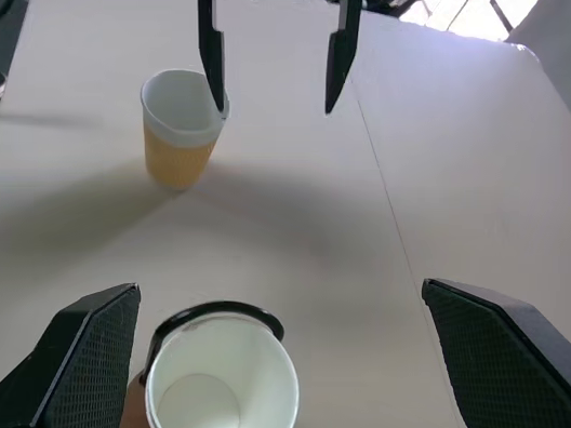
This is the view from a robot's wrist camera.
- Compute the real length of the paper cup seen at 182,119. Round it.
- Approx. 4 inches
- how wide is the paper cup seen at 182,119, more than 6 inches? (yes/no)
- No
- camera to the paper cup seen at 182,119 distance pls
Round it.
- Approx. 14 inches
